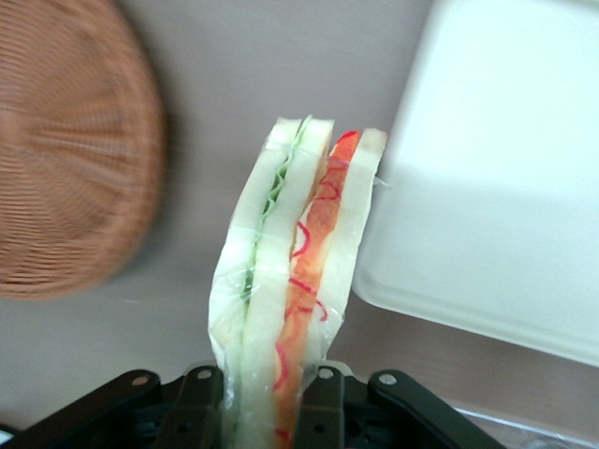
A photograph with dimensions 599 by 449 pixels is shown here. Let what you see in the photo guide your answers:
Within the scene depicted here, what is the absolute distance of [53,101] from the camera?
0.296 meters

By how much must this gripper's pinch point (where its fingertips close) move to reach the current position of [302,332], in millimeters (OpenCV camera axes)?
(12, -20, -48)

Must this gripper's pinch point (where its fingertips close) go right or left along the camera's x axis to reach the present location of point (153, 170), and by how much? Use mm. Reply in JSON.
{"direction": "left", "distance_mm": 97}

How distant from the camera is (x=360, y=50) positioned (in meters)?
0.271

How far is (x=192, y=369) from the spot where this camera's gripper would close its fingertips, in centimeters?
5.1

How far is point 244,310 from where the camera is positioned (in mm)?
120

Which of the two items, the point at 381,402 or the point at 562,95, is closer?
the point at 381,402

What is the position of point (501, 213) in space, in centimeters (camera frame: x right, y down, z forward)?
(16.5, -1.3, 29.9)

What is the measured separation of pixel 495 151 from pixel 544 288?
133mm

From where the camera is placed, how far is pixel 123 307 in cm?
38.1

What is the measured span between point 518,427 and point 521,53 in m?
0.362

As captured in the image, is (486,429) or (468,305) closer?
(468,305)

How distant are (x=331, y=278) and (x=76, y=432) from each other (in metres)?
0.082

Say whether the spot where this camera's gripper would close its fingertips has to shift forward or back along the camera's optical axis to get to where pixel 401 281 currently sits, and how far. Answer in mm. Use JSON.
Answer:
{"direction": "forward", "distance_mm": 167}

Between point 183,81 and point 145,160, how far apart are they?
0.074 m

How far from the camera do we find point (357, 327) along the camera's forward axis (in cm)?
35.8

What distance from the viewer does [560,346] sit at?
0.334 m

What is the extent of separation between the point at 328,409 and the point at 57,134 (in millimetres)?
327

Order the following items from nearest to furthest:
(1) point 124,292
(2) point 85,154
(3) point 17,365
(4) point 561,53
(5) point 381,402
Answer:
(5) point 381,402
(4) point 561,53
(2) point 85,154
(1) point 124,292
(3) point 17,365

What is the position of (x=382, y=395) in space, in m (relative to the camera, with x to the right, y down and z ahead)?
(0.024, 0.049, 0.107)

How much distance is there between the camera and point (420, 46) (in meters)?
0.266

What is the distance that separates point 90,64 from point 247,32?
12.7cm

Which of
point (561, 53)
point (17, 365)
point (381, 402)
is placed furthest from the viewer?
point (17, 365)

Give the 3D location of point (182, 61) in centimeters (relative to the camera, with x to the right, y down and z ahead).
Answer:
(-9.5, -13.4, 28.7)

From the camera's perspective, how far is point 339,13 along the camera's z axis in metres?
0.265

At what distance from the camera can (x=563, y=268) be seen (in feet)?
1.008

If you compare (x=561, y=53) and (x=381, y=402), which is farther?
(x=561, y=53)
